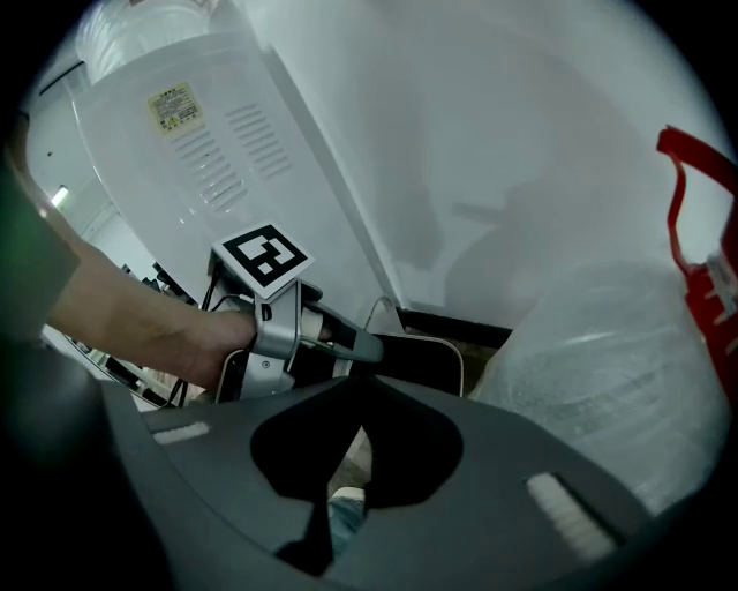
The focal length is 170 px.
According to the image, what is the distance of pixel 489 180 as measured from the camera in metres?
0.172

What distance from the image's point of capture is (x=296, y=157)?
0.207m

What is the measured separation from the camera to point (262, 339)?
0.339 feet

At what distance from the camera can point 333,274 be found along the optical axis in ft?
1.017

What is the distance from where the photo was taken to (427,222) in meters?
0.270

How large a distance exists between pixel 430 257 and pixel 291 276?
0.270 meters

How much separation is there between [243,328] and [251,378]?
36 millimetres

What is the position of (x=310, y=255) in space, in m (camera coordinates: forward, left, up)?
(0.152, 0.054, 0.035)

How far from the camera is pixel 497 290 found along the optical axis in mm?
290

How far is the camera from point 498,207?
0.625 ft

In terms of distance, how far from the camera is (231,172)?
0.153 m

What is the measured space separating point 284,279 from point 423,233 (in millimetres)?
250

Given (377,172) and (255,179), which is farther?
(377,172)

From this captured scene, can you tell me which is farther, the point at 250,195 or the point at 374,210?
the point at 374,210

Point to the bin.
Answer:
[421, 359]

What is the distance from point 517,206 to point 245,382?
1.117 ft

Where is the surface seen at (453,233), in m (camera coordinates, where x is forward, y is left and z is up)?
(0.260, -0.136, 0.098)

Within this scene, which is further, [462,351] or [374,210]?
[462,351]
